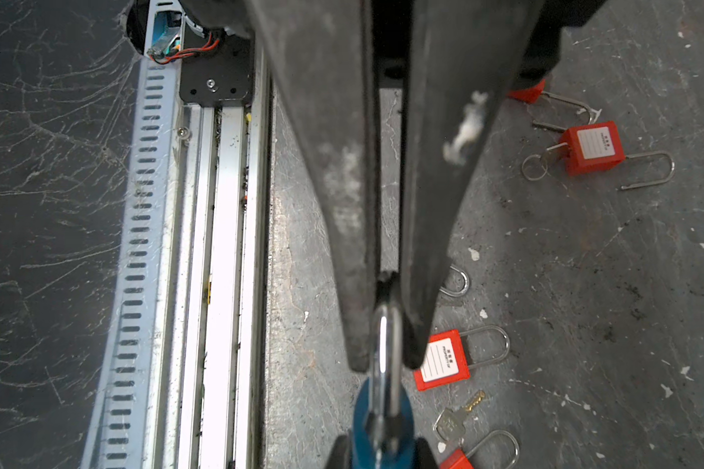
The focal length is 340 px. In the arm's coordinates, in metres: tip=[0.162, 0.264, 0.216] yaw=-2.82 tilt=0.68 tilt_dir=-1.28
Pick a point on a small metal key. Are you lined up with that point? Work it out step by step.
Small metal key: pixel (449, 425)
Spot straight below the gripper: (372, 375)
Error right in the picture: about 0.067 m
Error up in the picture: about -0.038 m
Picture right, in the arm's axes = (cos(yaw), sin(yaw)) = (cos(-2.82), sin(-2.82)) = (-0.949, -0.316)
Picture up, in the arm's axes = (-sin(yaw), cos(yaw)) = (0.316, -0.949)
Move = error right * picture right + error up * picture up = 0.067 * (-0.949, -0.316) + (-0.038) * (0.316, -0.949) = (-0.076, 0.015) m
New position = tip + move = (0.162, 0.264) + (-0.076, 0.015) = (0.086, 0.279) m
Distance to move = sqrt((-0.076)^2 + 0.015^2) = 0.077 m
Lined up (within 0.02 m)? 0.077 >= 0.02, so no
